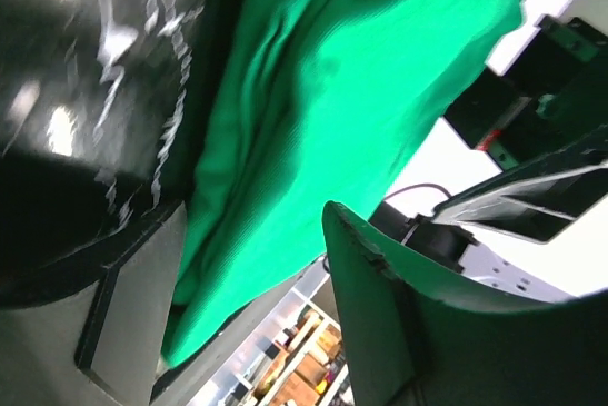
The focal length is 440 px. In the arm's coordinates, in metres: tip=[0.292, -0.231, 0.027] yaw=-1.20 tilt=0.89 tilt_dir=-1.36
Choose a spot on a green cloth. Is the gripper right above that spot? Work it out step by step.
Green cloth: pixel (377, 10)
Spot straight below the gripper: (248, 210)
Gap right in the picture ≈ 0.039 m
Gap up in the picture ≈ 0.064 m
Picture right, in the arm's axes = (cos(yaw), sin(yaw)) = (cos(-1.20), sin(-1.20)) = (0.362, -0.932)
Picture up, in the arm's axes = (-sin(yaw), cos(yaw)) = (0.932, 0.362)
Move = gap right × picture right + gap up × picture up = 0.039 × (0.362, -0.932) + 0.064 × (0.932, 0.362) = (0.074, -0.013) m
Target = tip + move = (0.292, -0.231) + (0.074, -0.013) = (0.366, -0.244) m
Distance to move = √(0.074² + (-0.013)²) = 0.075 m
Lined up (within 0.02 m)? 0.075 ≥ 0.02, so no
